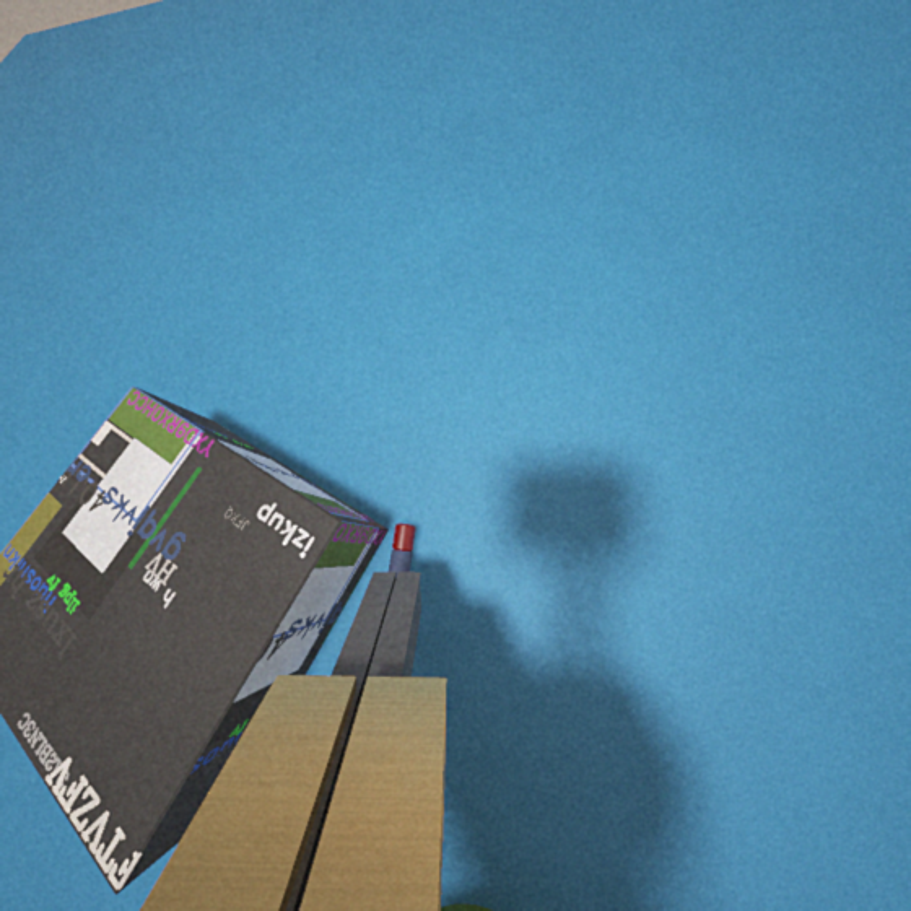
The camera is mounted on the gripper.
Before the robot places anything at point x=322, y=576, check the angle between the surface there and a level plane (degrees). 90
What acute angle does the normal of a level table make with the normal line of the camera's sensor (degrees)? 20
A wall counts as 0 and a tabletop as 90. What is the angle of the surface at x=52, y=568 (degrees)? 90
